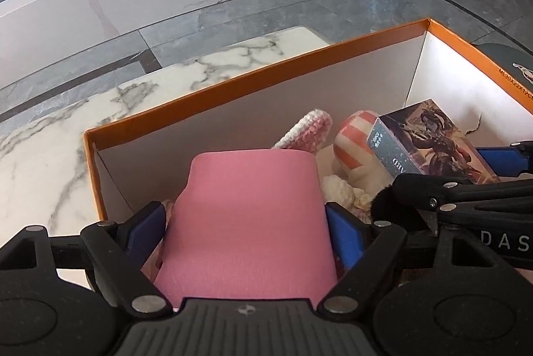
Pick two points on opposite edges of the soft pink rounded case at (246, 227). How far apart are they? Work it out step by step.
Real span ≈ 6.8 cm
Opposite edges: (166, 229), (328, 226)
Span in the image = √((328 − 166)² + (229 − 226)²) = 162 px
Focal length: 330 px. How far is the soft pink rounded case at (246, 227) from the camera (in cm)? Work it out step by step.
Distance from the camera = focal length × real span ÷ span in the image = 330 × 6.8 ÷ 162 = 13.9 cm
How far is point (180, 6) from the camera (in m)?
1.336
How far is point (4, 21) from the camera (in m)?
0.952
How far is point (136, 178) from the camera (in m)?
0.201
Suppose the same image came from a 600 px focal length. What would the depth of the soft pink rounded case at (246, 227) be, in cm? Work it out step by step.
Distance from the camera = focal length × real span ÷ span in the image = 600 × 6.8 ÷ 162 = 25.2 cm
